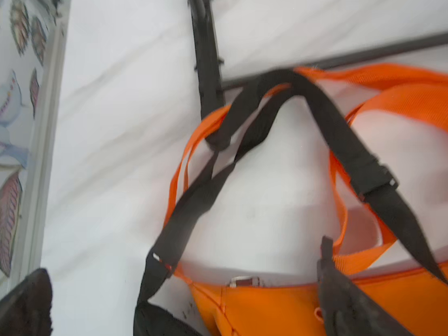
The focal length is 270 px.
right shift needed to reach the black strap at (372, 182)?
Yes.
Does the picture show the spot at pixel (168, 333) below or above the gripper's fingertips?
Below.
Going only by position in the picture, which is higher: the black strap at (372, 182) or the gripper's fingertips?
The black strap at (372, 182).
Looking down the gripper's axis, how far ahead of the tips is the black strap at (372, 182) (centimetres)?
11.7
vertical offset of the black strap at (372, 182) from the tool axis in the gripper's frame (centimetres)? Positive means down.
4.8
